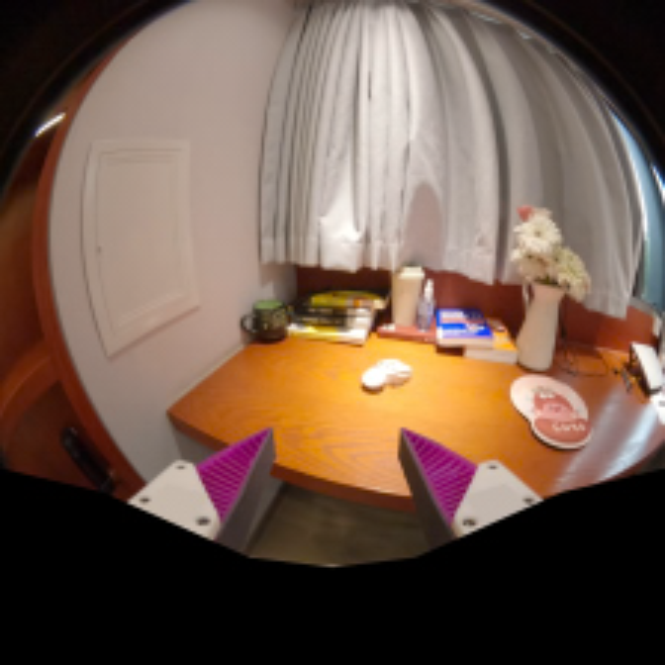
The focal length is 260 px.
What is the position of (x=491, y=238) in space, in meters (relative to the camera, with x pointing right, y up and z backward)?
(0.369, 0.216, -0.495)

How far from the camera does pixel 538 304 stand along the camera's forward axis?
1.560 feet

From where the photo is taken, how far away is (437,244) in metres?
0.632

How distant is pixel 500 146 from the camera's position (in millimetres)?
439

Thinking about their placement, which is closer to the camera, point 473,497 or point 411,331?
point 473,497

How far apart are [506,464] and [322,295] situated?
63.6cm

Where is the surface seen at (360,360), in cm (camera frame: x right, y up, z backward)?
(6.3, -6.6, -59.1)

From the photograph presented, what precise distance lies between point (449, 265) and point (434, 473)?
0.703m

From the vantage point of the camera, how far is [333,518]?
2.928ft

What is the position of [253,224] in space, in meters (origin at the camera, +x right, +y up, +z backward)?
(-0.209, 0.283, -0.622)

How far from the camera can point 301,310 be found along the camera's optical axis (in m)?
0.733

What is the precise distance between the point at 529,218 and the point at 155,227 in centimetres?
76.1

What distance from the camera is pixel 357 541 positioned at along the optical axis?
776mm

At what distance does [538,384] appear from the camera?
0.443m

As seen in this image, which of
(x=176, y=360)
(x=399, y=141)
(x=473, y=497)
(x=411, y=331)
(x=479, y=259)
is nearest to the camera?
(x=473, y=497)

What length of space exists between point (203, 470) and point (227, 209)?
571 millimetres

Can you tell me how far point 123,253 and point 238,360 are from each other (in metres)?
0.376

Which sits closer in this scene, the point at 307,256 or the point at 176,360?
the point at 176,360

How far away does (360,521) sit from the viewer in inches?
34.41

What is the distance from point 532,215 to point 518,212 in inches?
1.75

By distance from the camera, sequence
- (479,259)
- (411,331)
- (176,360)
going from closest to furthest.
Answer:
(176,360), (479,259), (411,331)

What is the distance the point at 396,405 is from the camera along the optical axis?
0.445 m

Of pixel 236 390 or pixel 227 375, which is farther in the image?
pixel 227 375
